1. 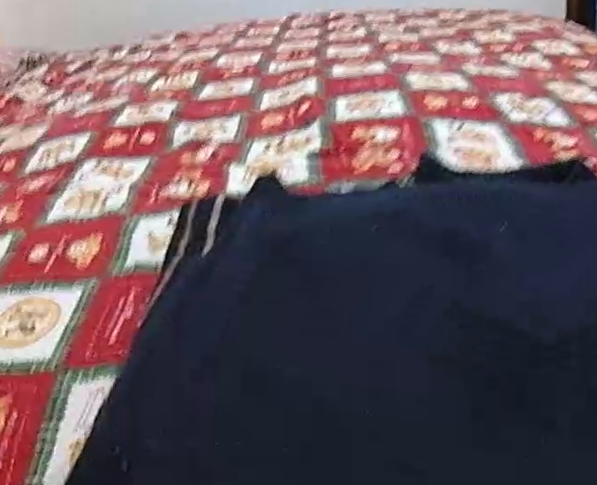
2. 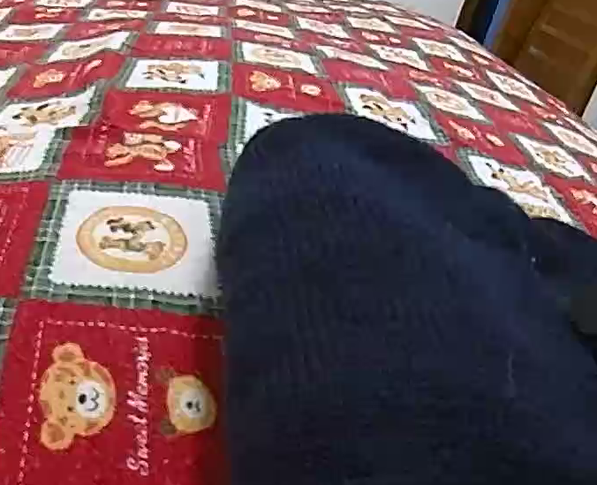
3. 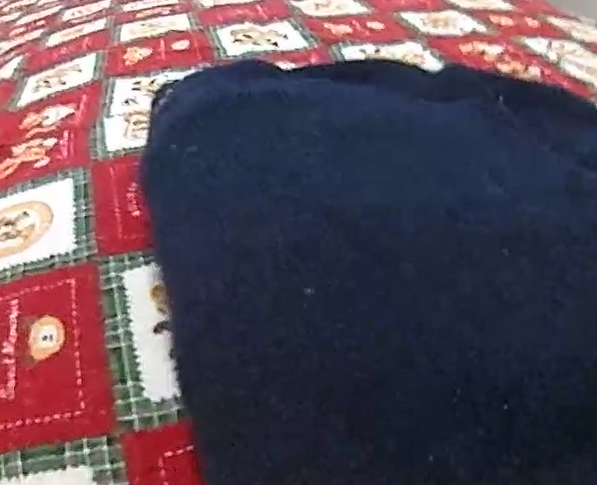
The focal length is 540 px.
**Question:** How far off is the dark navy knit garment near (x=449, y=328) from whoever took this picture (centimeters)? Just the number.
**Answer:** 12.9

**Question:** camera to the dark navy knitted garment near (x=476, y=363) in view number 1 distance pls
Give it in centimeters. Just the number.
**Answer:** 23.3

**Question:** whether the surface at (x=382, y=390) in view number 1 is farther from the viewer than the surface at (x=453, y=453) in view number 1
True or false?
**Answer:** true

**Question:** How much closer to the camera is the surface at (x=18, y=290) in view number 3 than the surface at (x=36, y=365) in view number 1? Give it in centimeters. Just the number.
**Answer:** 5.7

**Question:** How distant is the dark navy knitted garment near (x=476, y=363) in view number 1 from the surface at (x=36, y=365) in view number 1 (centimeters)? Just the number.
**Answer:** 24.7

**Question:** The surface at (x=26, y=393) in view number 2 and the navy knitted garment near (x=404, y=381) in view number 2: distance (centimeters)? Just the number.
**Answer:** 12.4

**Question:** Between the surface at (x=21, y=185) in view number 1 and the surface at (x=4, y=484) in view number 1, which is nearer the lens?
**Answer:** surface at (x=4, y=484) in view number 1

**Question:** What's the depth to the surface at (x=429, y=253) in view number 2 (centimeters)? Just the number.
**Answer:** 16.6

